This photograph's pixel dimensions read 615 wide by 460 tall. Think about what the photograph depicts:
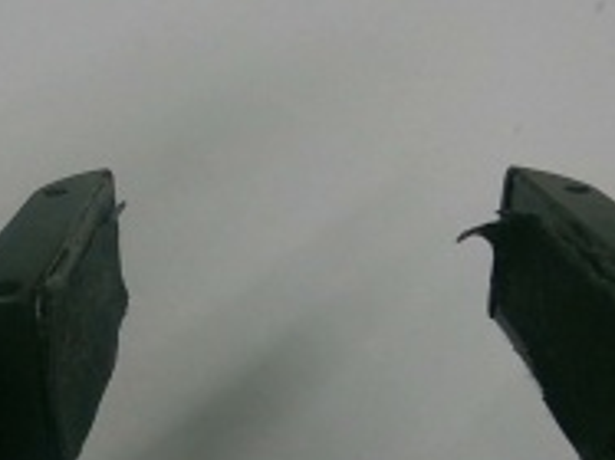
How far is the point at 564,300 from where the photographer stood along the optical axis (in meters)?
0.091

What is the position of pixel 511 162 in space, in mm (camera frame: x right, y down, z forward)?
(50, -17, 181)

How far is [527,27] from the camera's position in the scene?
202 millimetres

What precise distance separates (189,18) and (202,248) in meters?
0.063

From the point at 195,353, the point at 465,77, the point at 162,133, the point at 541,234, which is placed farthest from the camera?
the point at 465,77

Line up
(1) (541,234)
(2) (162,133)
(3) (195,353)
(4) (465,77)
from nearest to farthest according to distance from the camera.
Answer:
1. (1) (541,234)
2. (3) (195,353)
3. (2) (162,133)
4. (4) (465,77)

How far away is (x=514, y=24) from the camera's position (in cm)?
20.2

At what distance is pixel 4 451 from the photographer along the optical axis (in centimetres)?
7.3

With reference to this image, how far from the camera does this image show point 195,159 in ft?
0.528

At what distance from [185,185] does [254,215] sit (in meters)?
0.017

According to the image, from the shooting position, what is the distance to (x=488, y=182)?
0.580 feet

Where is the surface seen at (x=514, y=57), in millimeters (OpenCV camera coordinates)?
(55, -46, 196)

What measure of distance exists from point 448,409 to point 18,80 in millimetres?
119

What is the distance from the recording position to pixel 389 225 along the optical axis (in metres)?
0.165

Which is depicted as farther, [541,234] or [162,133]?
[162,133]

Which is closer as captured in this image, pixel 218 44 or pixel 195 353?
pixel 195 353

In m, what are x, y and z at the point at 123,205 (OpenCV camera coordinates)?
(-0.039, -0.005, 0.149)

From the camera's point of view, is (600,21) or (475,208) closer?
(475,208)

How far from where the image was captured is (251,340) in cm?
14.6

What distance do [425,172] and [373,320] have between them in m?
0.041

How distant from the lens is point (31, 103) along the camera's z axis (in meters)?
0.158

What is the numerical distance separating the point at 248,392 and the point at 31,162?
68 mm

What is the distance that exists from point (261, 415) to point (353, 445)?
0.019 meters
